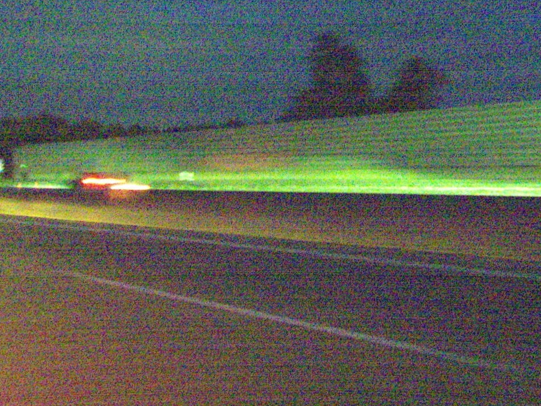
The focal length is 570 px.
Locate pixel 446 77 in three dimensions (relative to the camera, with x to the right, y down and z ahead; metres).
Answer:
(17.00, -11.75, 54.05)

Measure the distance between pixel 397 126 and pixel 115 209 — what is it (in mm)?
19676

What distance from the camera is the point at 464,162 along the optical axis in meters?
29.4

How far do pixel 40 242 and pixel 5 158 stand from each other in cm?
7215

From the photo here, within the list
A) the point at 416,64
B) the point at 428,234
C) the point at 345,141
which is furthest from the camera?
the point at 416,64

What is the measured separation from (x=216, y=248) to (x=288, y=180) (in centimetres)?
2651

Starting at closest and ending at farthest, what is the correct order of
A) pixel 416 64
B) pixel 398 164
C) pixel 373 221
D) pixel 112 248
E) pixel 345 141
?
pixel 373 221, pixel 112 248, pixel 398 164, pixel 345 141, pixel 416 64

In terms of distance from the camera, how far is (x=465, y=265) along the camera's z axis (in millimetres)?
8658

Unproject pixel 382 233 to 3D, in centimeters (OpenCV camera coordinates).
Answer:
(206, 54, 1050)

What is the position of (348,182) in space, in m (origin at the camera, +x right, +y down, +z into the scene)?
(4.70, -1.22, 34.14)

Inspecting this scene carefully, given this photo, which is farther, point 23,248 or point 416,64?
point 416,64

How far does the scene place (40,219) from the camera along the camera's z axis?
63.5 ft

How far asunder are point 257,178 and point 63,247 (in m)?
27.8

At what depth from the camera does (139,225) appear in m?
15.5

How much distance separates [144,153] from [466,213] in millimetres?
41723

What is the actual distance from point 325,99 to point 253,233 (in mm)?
46608

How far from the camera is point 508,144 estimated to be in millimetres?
27681

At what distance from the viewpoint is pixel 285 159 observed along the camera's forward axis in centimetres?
3767

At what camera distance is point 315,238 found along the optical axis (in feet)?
37.5

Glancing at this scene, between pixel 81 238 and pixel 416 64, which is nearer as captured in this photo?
pixel 81 238

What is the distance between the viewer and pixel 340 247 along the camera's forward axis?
10.7m

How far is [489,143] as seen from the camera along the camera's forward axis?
28.3 meters

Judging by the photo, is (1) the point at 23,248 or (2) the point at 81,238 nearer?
(1) the point at 23,248
